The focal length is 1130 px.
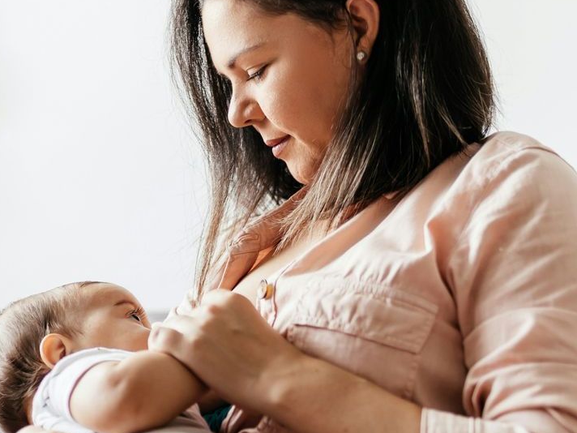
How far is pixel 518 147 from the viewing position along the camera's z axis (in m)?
1.13

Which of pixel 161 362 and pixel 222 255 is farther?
pixel 222 255

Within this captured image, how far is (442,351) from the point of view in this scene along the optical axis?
42.1 inches

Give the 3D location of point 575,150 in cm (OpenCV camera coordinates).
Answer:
(40, -9, 162)

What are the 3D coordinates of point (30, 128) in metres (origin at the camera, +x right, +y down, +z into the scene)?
(-0.59, -0.20, 2.53)

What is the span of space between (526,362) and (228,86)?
676 mm

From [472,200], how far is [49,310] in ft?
1.73

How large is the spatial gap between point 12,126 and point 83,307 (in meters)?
1.36

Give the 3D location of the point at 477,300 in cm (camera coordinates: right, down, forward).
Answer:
(17, 8, 105)

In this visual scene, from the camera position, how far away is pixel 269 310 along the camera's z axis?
1.22m

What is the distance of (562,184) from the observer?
1.08m

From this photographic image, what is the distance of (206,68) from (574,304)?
2.26 ft

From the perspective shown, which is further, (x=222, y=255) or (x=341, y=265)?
(x=222, y=255)

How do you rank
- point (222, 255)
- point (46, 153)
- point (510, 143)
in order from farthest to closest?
point (46, 153) → point (222, 255) → point (510, 143)

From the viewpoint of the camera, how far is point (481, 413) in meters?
1.02

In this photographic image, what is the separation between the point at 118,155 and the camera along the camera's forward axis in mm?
2323

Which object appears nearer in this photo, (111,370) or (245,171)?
(111,370)

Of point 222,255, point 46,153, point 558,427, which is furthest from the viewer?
point 46,153

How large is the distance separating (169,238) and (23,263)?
0.50 meters

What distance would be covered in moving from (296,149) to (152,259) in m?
0.97

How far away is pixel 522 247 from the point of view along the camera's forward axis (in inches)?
40.3

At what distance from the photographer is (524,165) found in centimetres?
109

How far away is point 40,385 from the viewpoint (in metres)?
1.22
